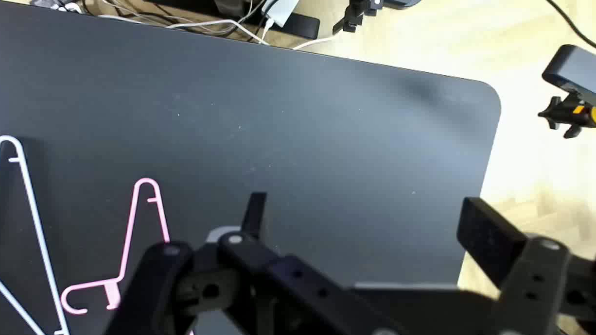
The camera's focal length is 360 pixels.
The picture puts the worktop seen at (345, 138) at a depth of 0.62 m.
The estimated depth of pixel (113, 147) from the camera is 0.57 m.
Looking through the camera, pixel (529, 151) is about 1.64 m away.
The camera sees pixel (90, 222) at a depth of 0.60 m.
